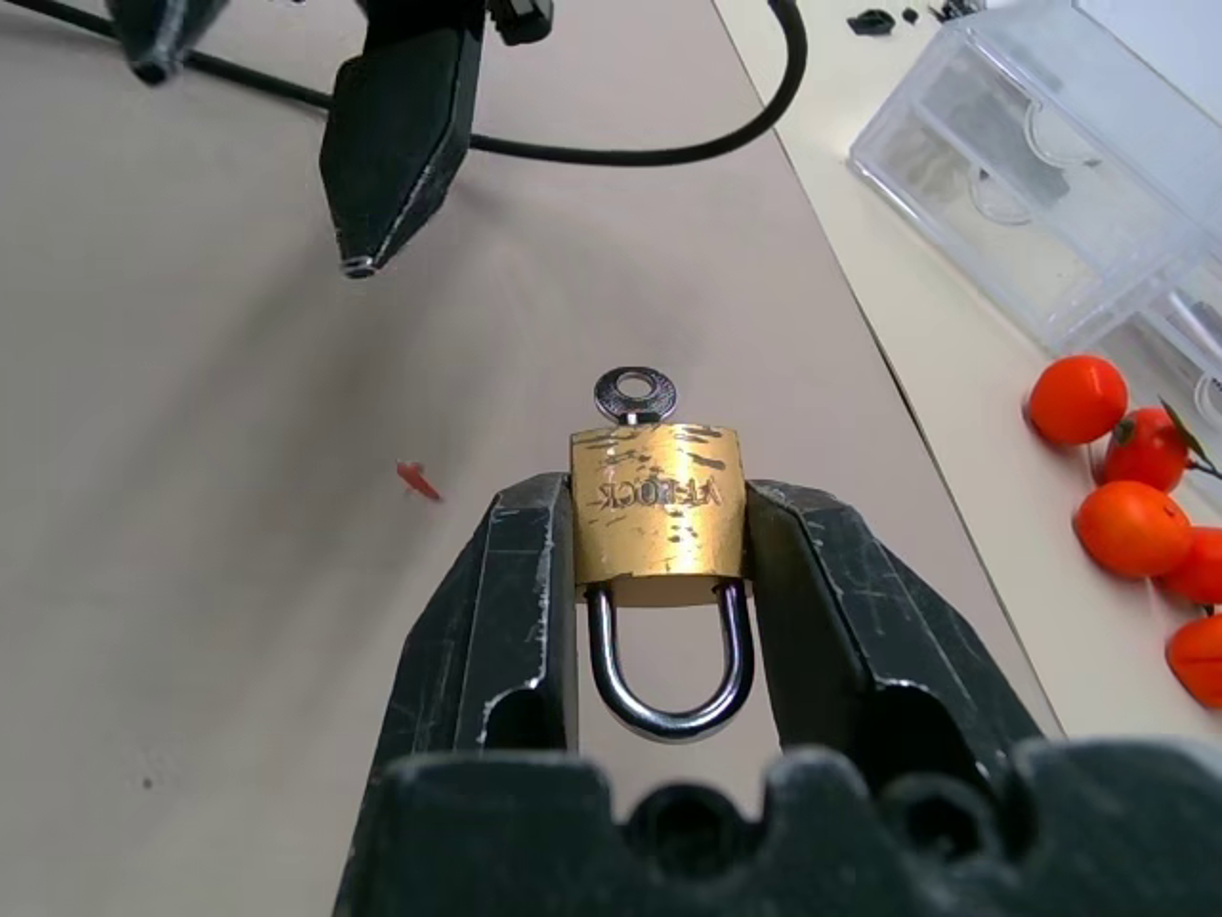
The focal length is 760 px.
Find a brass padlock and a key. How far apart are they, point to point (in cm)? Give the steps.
Brass padlock: at (659, 501), depth ≈ 9.7 cm
Key: at (631, 396), depth ≈ 11.3 cm
Offset in the image plane ≈ 1.5 cm
Depth offset = 11.3 - 9.7 = 1.6 cm
Straight-line distance = √(offset in the image plane² + depth offset²) = √(1.5² + 1.6²) = 2.2 cm
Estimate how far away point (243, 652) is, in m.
0.17
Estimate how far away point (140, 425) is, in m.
0.19
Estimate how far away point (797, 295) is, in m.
0.34
